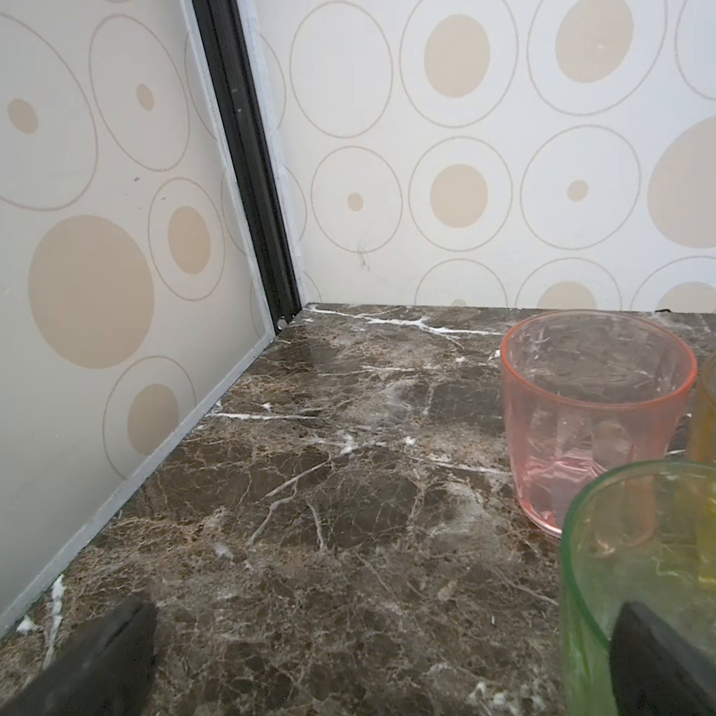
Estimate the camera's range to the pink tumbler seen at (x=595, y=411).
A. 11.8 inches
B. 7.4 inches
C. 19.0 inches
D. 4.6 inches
B. 7.4 inches
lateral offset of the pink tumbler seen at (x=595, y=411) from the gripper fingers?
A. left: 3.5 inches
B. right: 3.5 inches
B. right: 3.5 inches
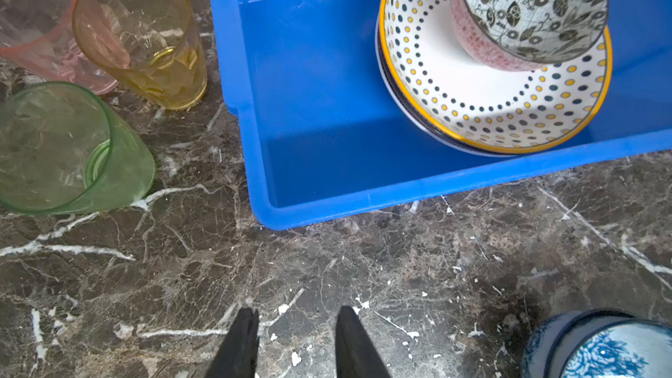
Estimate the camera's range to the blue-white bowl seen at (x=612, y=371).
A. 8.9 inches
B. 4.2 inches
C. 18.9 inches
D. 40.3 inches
A. 8.9 inches
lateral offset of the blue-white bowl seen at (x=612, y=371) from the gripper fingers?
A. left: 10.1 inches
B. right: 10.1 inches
B. right: 10.1 inches
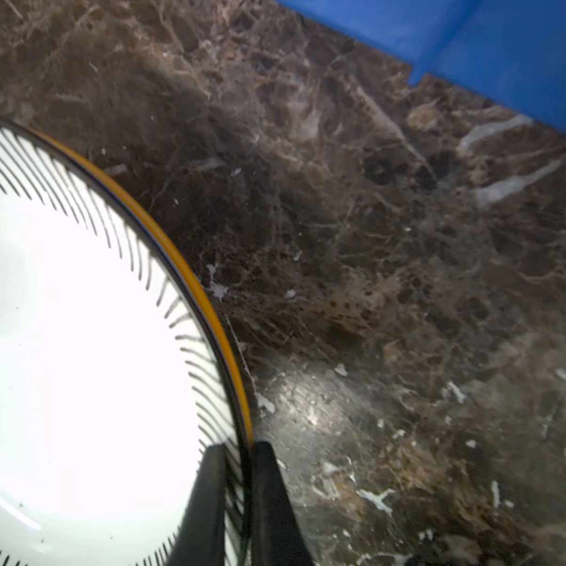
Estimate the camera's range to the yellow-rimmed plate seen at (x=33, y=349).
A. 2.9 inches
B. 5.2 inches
B. 5.2 inches
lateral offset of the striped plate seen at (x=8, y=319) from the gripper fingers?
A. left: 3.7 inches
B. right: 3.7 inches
A. left: 3.7 inches
